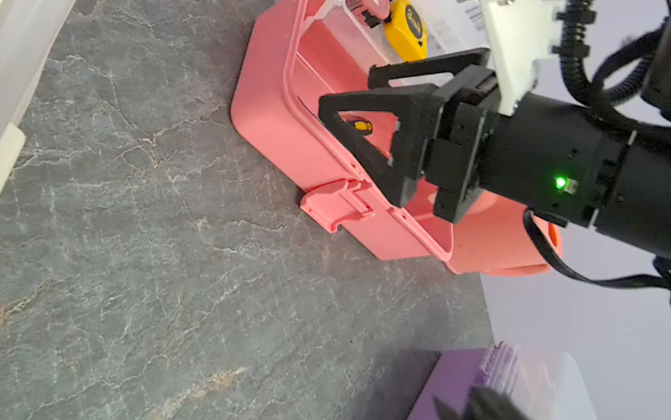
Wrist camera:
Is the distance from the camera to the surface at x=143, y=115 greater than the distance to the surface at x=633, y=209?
yes
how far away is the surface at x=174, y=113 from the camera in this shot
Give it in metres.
0.35
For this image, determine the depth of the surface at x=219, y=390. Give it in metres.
0.34
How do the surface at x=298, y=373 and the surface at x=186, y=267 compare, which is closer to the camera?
surface at x=186, y=267
